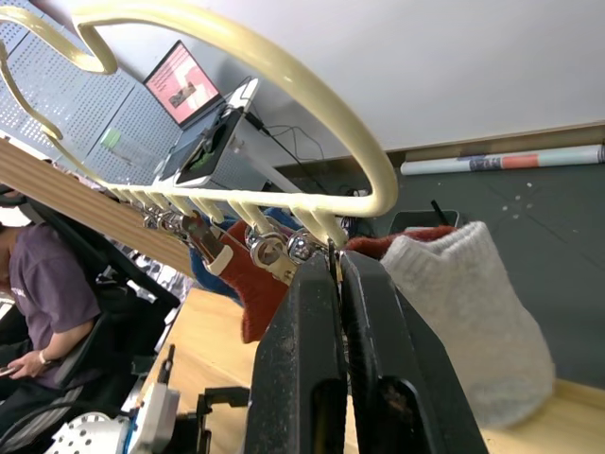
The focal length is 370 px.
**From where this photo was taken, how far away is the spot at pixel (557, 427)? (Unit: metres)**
~0.251 m.

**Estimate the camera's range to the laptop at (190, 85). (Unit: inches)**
~53.3 in.

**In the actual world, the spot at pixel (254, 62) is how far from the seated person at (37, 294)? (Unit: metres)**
~1.312 m.

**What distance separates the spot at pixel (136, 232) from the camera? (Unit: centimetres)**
~53.8 cm.

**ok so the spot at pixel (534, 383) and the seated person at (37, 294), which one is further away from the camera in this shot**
The seated person at (37, 294).

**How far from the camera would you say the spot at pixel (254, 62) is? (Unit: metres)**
~0.062 m.

